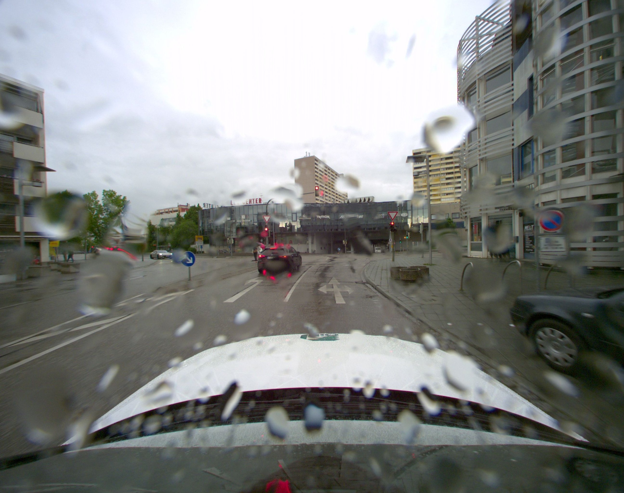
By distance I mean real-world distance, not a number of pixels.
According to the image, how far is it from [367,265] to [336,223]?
45.6 m

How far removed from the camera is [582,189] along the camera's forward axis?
26.7 feet

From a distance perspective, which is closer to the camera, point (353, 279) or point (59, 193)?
point (353, 279)

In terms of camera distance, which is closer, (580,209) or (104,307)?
(104,307)

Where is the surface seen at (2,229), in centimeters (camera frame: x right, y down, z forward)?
(-2292, -116, 1706)

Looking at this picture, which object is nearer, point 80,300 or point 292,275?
point 80,300

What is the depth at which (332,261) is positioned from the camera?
19.8 meters

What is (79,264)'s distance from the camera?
15.8 meters

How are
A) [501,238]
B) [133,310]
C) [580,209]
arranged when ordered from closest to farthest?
[501,238] < [133,310] < [580,209]

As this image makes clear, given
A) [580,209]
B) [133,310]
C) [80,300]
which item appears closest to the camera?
[133,310]

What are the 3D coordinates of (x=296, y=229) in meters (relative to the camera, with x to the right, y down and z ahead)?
(-4.77, -3.90, 57.49)

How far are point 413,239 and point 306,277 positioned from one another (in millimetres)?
59881

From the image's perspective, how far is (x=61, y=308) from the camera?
598 cm

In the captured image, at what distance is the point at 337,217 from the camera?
2340 inches

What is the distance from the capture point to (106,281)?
11287 mm

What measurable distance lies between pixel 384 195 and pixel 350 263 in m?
6.38

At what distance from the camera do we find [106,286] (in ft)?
31.5

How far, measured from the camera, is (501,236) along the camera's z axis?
5023 mm

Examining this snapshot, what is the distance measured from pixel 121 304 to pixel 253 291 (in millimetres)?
3352

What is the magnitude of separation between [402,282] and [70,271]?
66.3 feet

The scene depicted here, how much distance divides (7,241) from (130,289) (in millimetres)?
18879

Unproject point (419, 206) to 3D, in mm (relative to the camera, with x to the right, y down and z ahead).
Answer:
(24934, -9225, 56350)

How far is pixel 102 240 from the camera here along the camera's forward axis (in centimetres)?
2940
